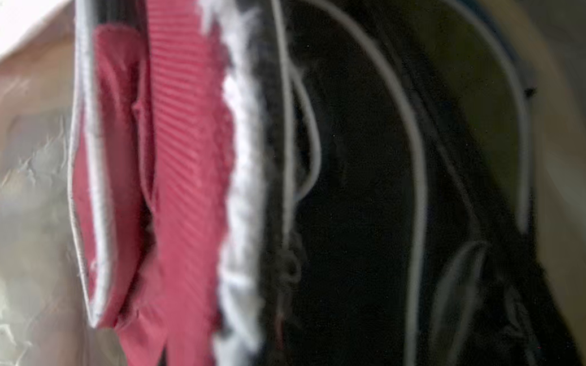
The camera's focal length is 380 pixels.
Estimate the extra distance from the camera to the spot at pixel (81, 9) compared with the spot at pixel (209, 347). Tell me briefly.
Answer:
My estimate is 2.7cm.
Say whether the spot at pixel (273, 95) is located less than 12cm from the camera that shot this. True or false?
Answer:
True
Please tell me the depth of the spot at pixel (204, 365) as seen from the camera. Tell me briefly.
Answer:
6.0cm.
